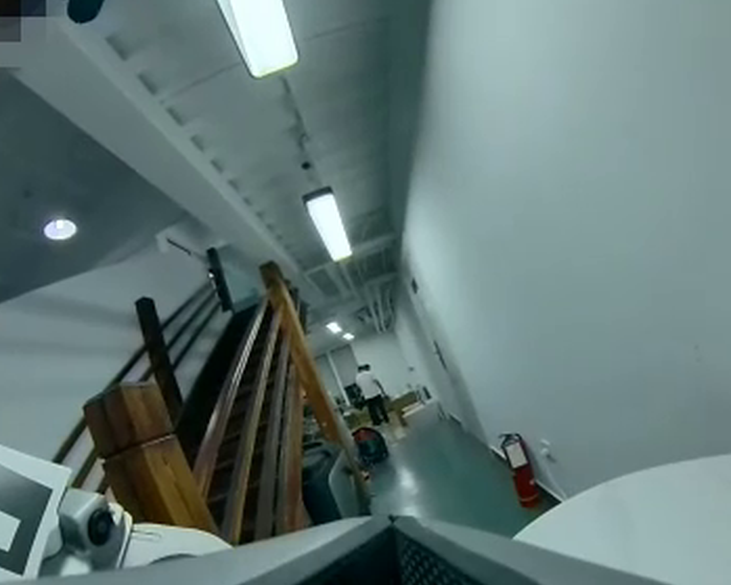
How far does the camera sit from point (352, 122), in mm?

Roughly 1984 millimetres from the viewpoint.

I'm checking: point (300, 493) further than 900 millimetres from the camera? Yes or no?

Yes.

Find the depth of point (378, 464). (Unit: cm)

It's about 337.0 centimetres away.

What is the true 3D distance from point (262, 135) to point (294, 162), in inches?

It comes to 13.8 inches.

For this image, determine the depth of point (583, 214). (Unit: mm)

About 695 millimetres from the camera.

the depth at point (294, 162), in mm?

About 2150 millimetres.

